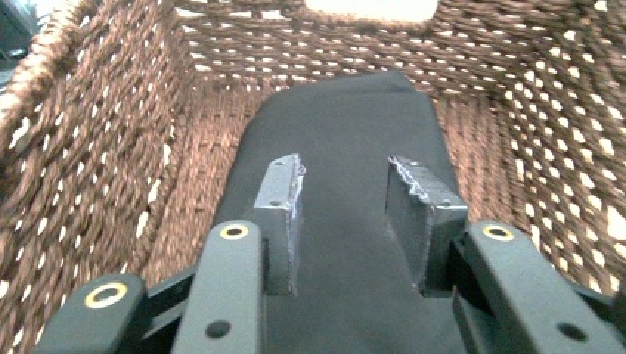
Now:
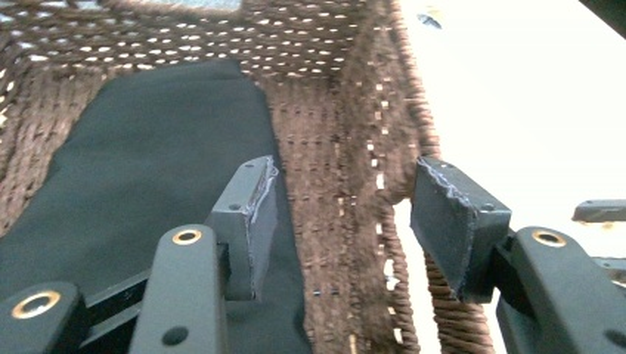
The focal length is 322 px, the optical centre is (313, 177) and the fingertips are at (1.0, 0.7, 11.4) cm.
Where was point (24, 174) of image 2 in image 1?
[193, 186]
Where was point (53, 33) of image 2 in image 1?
[228, 43]
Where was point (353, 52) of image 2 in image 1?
[536, 68]
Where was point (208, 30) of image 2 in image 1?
[383, 41]
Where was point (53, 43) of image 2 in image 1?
[223, 53]
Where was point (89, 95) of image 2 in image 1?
[246, 106]
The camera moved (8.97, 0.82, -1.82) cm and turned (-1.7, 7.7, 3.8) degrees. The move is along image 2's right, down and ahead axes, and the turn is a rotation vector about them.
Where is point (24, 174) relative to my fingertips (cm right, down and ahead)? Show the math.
Same point in image 1: (193, 186)
Lens distortion: small
Without the rotation = (193, 186) rotated by (1.7, -7.7, -3.8) degrees = (142, 187)
Shift in x = 142 - 24 = 118 px
Pixels from centre = 142 - 313 = -171 px
Depth = (focal length * move right - pixels from centre * move ahead) / shift = (322 * 8.97 - (-171) * (-1.82)) / 118 = (2888.34 - 311.22) / 118 = 2577.12 / 118 = 21.8 cm
Right of the camera ≈ -19.8 cm
Down from the camera ≈ -0.2 cm
From the fingertips = (right, down, depth) - fingertips = (-19.8, -0.2, 21.8) - (1.0, 0.7, 11.4) = (-20.8, -0.9, 10.4) cm
Would the fingertips close on that exact spot? no
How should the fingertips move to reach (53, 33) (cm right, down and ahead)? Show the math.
Same point in image 1: (228, 43)
Lens distortion: small
Without the rotation = (228, 43) rotated by (1.7, -7.7, -3.8) degrees = (168, 33)
Shift in x = 168 - 53 = 115 px
Pixels from centre = 168 - 313 = -145 px
Depth = (focal length * move right - pixels from centre * move ahead) / shift = (322 * 8.97 - (-145) * (-1.82)) / 115 = (2888.34 - 263.9) / 115 = 2624.44 / 115 = 22.8 cm
Right of the camera ≈ -18.6 cm
Down from the camera ≈ -10.4 cm
From the fingertips = (right, down, depth) - fingertips = (-18.6, -10.4, 22.8) - (1.0, 0.7, 11.4) = (-19.6, -11.1, 11.4) cm
Would the fingertips close on that exact spot? no
